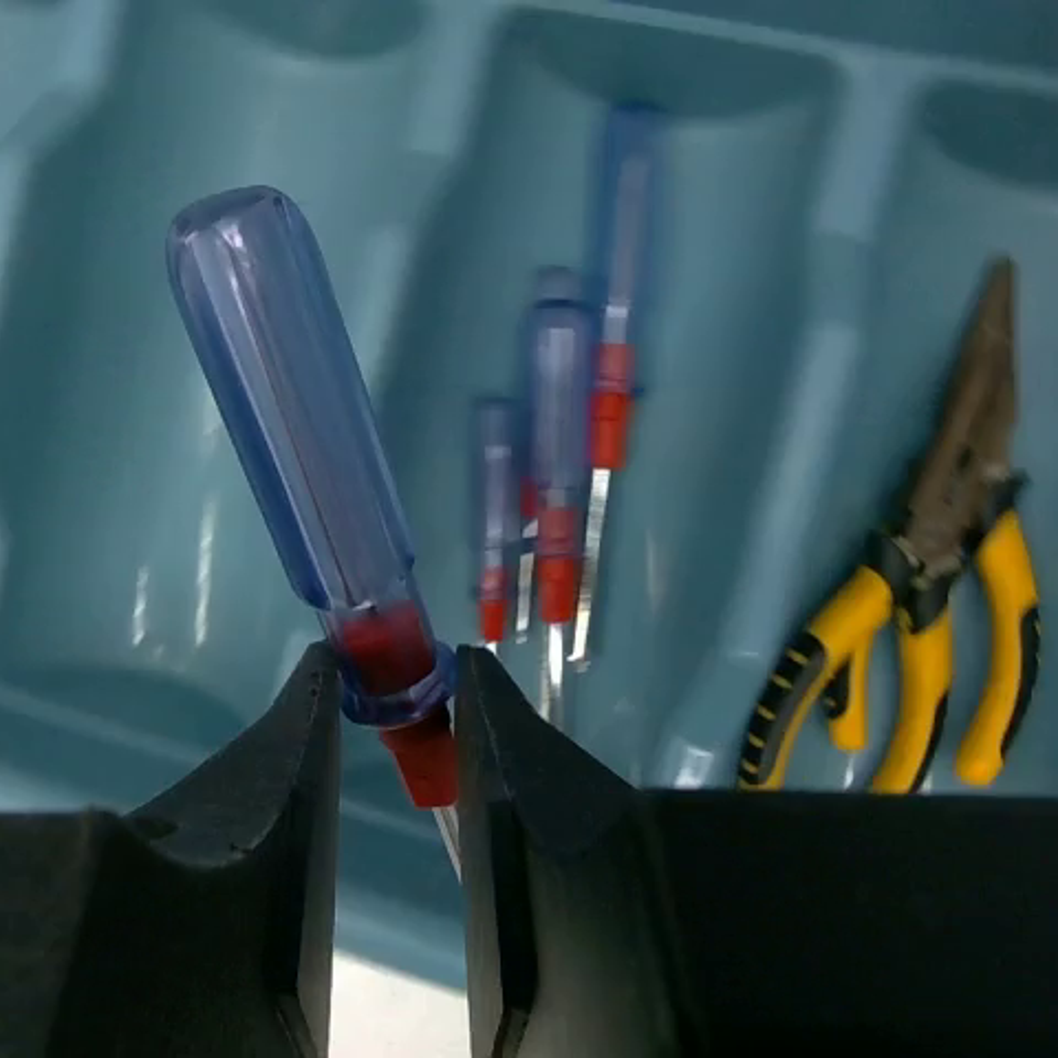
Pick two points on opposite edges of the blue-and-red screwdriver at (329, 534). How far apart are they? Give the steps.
Real span ≈ 1.9 cm
Endpoints: (278, 551), (400, 511)
Apparent span = sqrt((400 - 278)^2 + (551 - 511)^2) = 128 px
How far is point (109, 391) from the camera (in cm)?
31.3
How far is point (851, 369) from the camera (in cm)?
22.5
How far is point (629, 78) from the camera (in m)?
0.27
